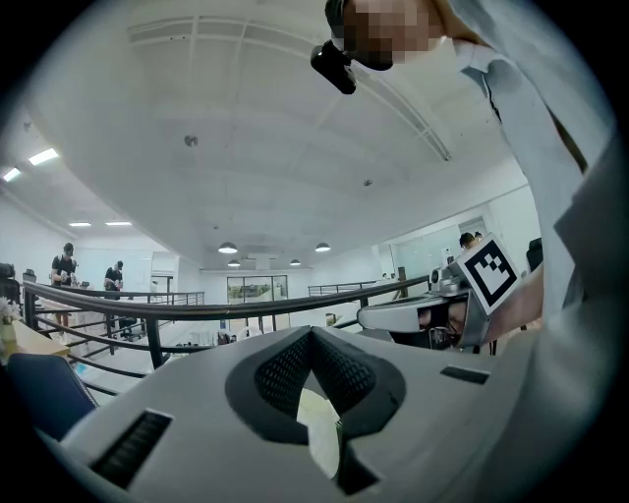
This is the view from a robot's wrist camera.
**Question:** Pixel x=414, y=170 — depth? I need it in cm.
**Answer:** About 323.9cm

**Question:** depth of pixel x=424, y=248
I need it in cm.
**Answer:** About 492.5cm

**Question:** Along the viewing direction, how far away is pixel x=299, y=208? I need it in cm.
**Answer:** About 461.2cm

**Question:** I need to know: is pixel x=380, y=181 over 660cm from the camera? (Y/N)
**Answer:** N

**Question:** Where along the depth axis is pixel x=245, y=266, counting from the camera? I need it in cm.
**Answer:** About 665.1cm

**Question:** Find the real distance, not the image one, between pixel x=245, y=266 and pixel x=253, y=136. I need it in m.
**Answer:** About 5.724m

